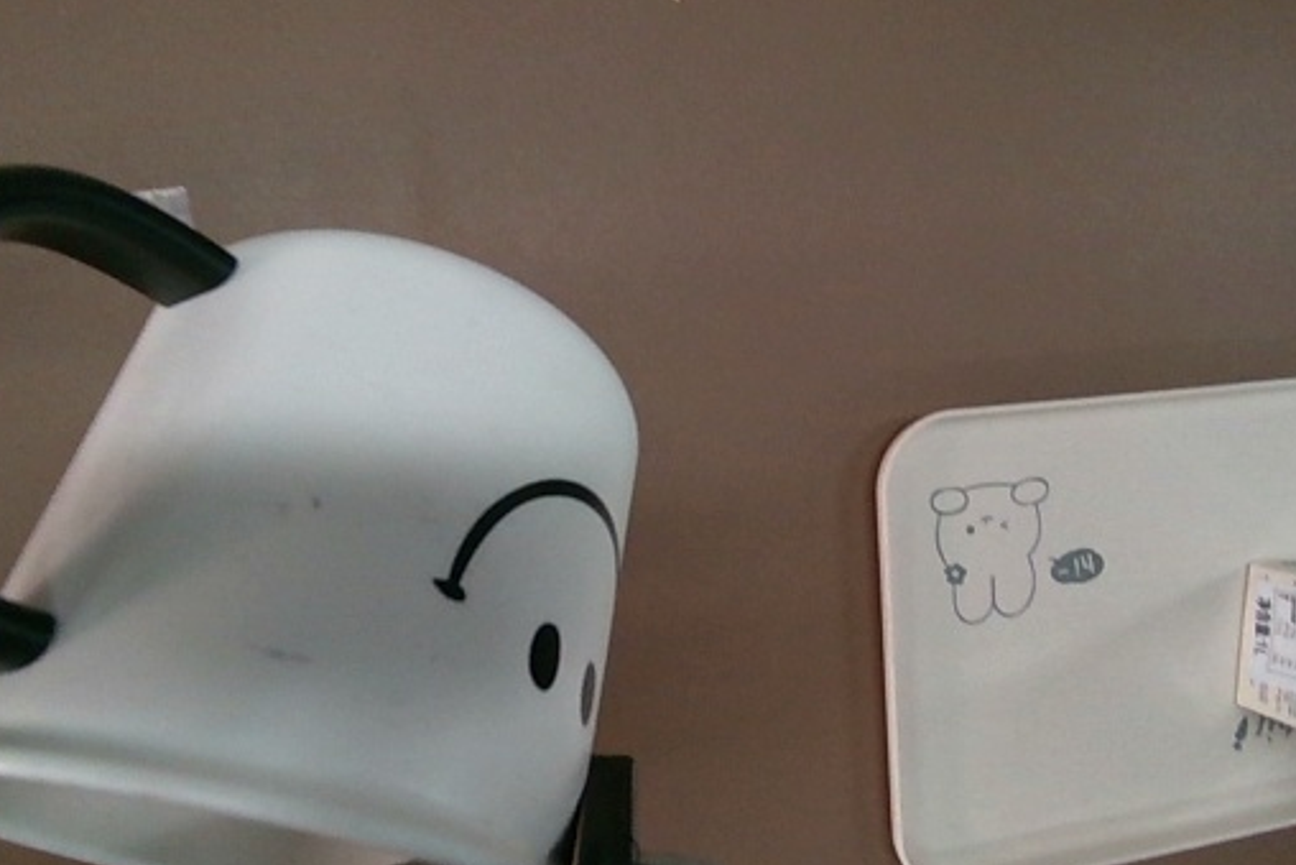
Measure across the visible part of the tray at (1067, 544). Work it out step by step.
True size ≈ 21.9 cm
Opposite edges: (1142, 396), (1185, 848)
Apparent size = √((1185 − 1142)² + (848 − 396)²) = 454 px
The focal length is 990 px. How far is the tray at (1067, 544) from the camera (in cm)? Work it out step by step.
Depth = focal length × true size / apparent size = 990 × 21.9 / 454 = 47.8 cm
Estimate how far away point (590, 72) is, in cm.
38.6
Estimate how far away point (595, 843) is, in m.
0.132
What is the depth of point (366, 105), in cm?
36.8
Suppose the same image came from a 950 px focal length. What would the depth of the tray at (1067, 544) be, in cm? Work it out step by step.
Depth = focal length × true size / apparent size = 950 × 21.9 / 454 = 45.8 cm
